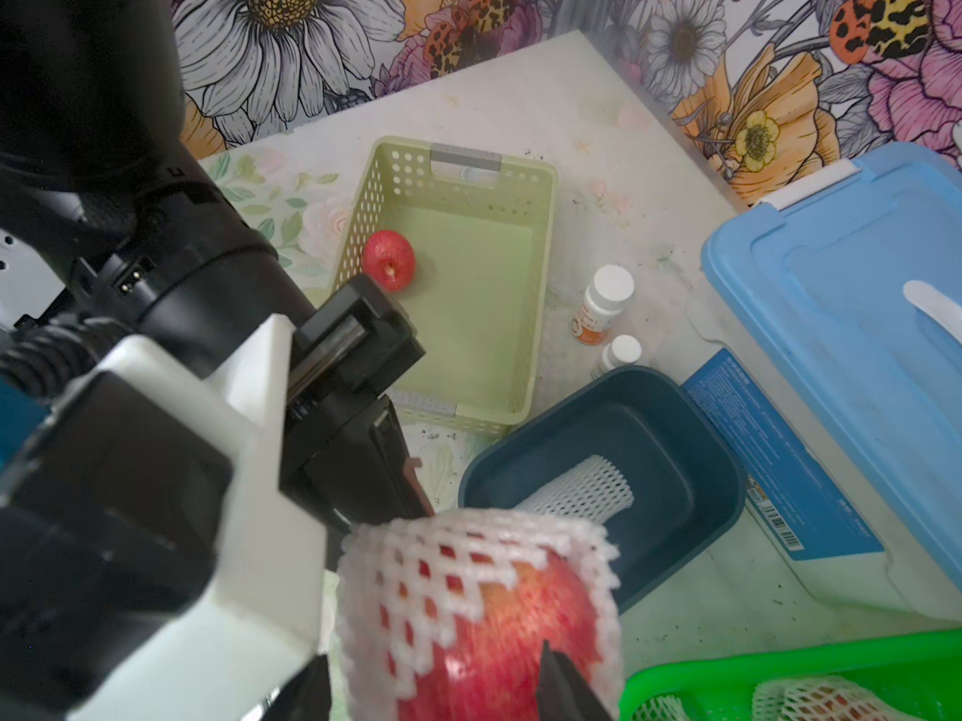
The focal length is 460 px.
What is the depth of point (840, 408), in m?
0.317
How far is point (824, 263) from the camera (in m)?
0.358
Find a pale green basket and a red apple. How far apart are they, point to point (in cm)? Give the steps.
Pale green basket: pixel (470, 203), depth: about 57.0 cm
Red apple: pixel (388, 252), depth: about 49.6 cm
Offset across the image: about 12.4 cm
Depth offset = 57.0 - 49.6 = 7.4 cm
Total distance = sqrt(offset across the image^2 + depth offset^2) = sqrt(12.4^2 + 7.4^2) = 14.4 cm
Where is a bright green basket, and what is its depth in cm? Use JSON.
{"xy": [954, 684], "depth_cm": 39.1}
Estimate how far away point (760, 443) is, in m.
0.417
